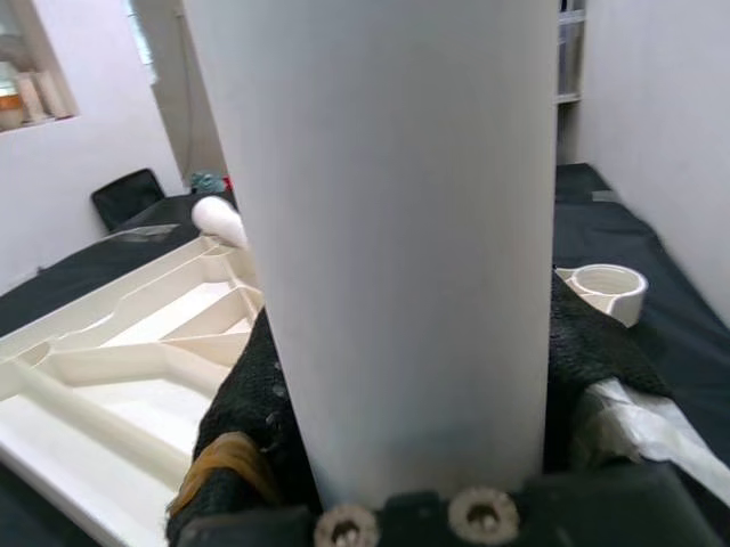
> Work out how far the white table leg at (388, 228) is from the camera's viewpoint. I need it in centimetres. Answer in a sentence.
The white table leg at (388, 228) sits 5.6 centimetres from the camera.
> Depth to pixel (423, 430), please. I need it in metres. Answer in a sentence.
Seen from the camera, pixel (423, 430) lies at a depth of 0.060 metres.
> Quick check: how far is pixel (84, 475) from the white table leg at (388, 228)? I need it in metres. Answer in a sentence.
The segment joining pixel (84, 475) and the white table leg at (388, 228) has a length of 0.276 metres.
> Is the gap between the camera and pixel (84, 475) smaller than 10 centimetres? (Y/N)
N.
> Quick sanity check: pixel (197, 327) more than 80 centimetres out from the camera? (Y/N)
N.
